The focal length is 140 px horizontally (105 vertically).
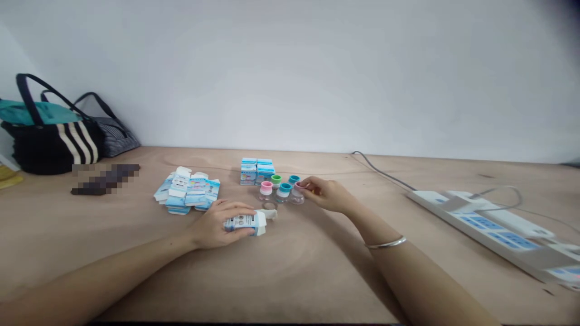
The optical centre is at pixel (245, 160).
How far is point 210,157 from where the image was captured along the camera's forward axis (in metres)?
0.591

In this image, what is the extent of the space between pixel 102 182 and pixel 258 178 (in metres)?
0.449

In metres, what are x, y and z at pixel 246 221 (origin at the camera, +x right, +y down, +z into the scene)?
(0.001, 0.151, 0.268)

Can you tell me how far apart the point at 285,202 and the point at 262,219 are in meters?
0.112

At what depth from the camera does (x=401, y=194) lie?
0.420 metres

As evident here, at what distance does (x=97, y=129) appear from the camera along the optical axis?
1.590 ft

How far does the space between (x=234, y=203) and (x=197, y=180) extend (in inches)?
6.35

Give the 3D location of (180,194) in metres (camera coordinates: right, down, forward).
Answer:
(-0.149, 0.106, 0.331)

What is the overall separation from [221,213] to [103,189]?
1.345 feet

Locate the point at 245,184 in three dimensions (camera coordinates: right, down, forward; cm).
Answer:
(-0.2, 9.5, 42.7)

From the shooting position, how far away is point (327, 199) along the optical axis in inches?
10.81

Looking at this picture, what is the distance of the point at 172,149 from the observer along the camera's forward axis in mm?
668

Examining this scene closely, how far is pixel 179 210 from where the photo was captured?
319mm

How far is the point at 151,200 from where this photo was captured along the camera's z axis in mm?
376

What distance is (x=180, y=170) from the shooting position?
40.4cm

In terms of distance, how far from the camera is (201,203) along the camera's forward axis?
0.321 meters

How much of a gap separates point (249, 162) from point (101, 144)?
52.2 centimetres
